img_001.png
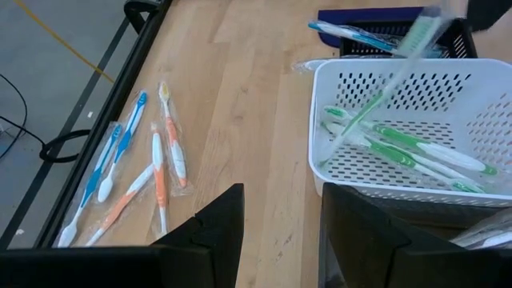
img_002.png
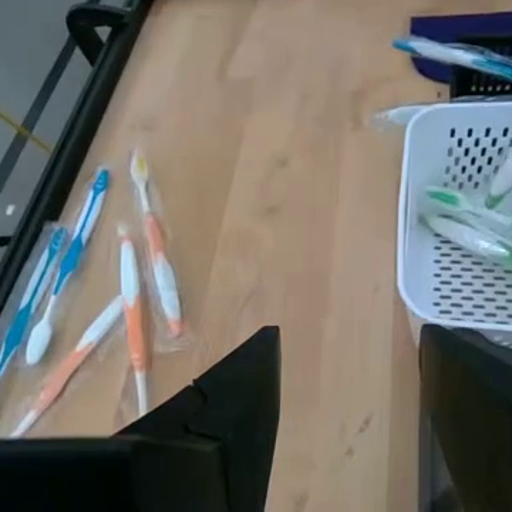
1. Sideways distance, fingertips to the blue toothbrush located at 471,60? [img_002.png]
Something like 11.3 cm to the right.
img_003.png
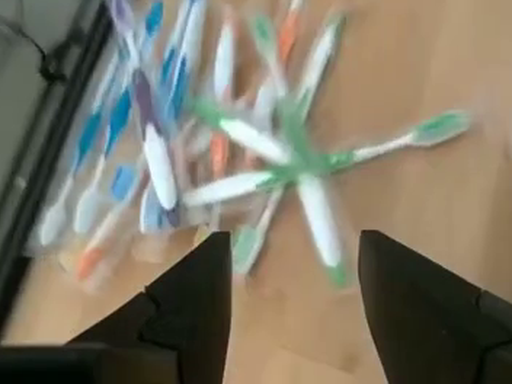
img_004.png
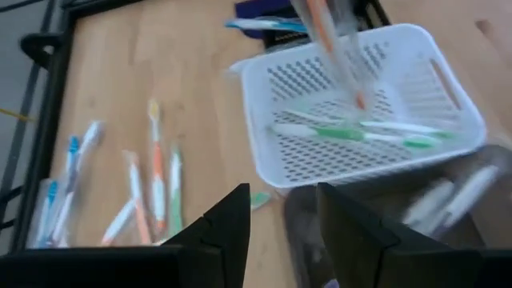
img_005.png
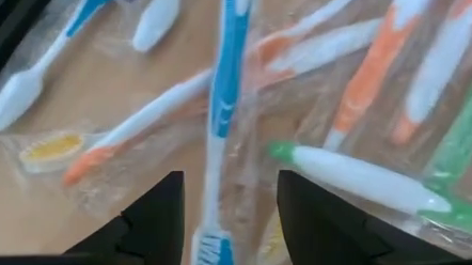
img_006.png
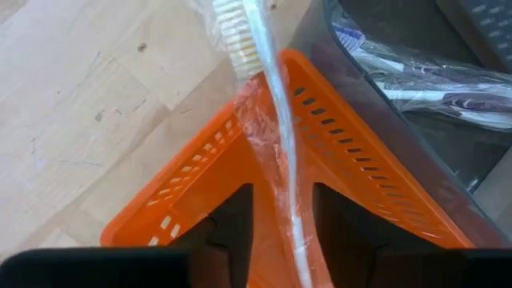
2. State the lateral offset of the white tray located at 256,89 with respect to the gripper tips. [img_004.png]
Probably 1.3 cm to the left.
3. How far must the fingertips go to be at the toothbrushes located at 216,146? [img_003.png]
approx 20.8 cm
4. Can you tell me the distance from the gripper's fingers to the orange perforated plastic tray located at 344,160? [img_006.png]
It measures 5.3 cm.
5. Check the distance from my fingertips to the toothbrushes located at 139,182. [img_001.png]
28.9 cm from the fingertips.
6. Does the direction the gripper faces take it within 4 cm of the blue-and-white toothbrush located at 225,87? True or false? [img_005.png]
True
